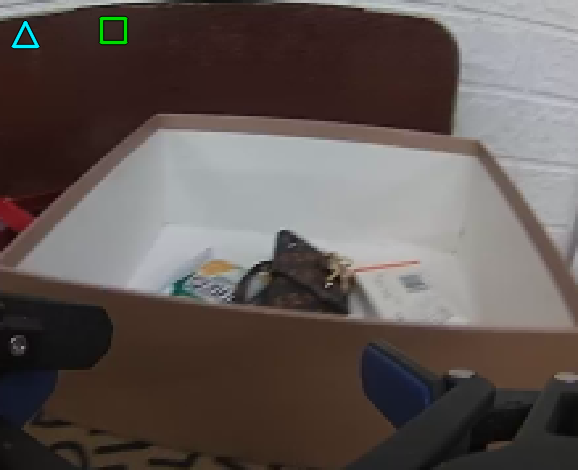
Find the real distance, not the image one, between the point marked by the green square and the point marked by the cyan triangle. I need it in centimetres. 9.8 centimeters
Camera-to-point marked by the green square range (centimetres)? 39.9 centimeters
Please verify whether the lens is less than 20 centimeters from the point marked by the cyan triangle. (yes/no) no
